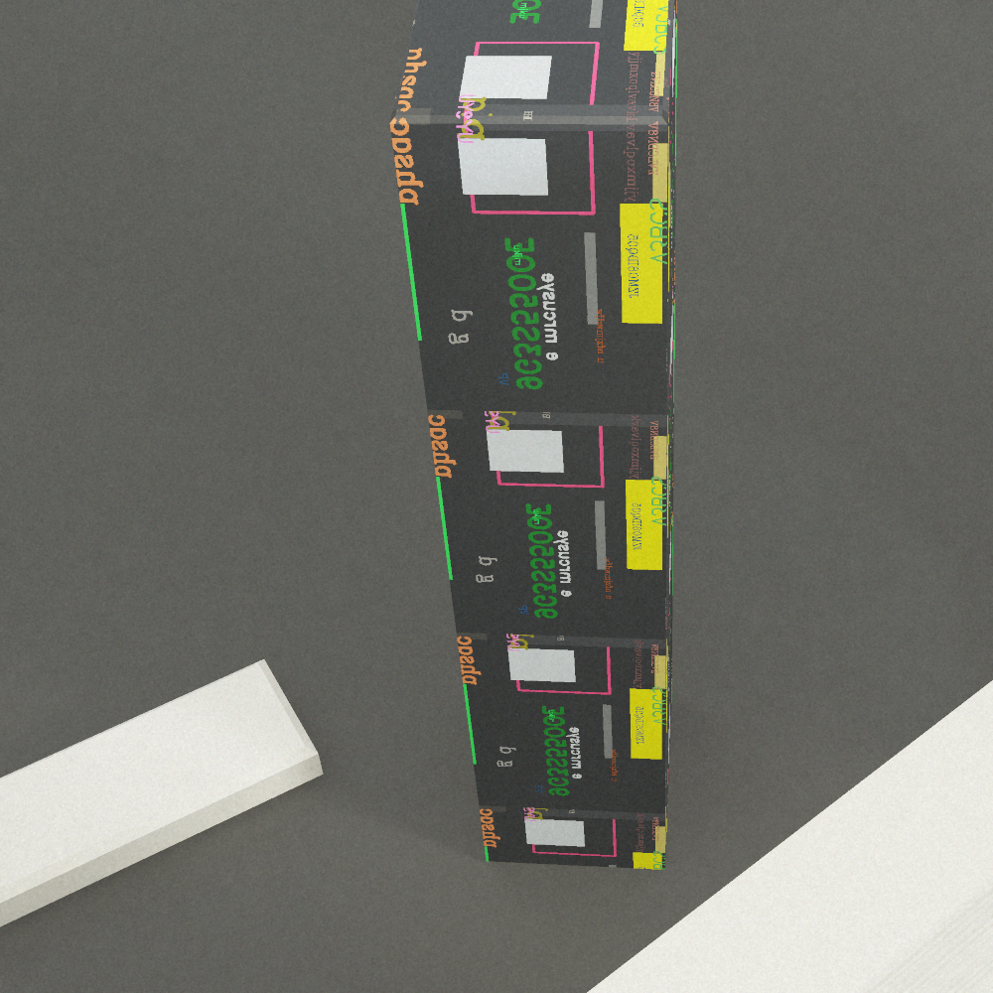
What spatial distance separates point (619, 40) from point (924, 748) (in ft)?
0.471

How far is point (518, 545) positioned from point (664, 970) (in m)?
0.185

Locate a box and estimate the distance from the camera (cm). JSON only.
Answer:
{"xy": [551, 400], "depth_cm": 29.9}

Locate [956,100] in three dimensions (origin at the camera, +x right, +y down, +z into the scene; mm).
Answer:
(138, -119, 570)

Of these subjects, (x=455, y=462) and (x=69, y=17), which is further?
(x=69, y=17)

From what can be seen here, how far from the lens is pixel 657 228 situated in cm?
27.1

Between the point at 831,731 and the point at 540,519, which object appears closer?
the point at 540,519

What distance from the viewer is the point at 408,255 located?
27.9 centimetres

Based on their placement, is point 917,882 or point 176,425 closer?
point 917,882

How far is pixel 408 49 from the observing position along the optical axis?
271 millimetres

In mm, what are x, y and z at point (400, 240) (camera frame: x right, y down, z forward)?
(-27, -73, 544)

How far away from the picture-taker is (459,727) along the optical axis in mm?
430

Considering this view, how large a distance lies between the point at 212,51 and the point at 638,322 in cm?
36.6

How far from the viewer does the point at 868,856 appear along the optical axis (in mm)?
148

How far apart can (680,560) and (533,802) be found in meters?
0.093

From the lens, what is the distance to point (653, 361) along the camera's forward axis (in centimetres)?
29.0

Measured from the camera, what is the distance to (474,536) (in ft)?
1.067

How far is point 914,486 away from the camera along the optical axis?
0.469m
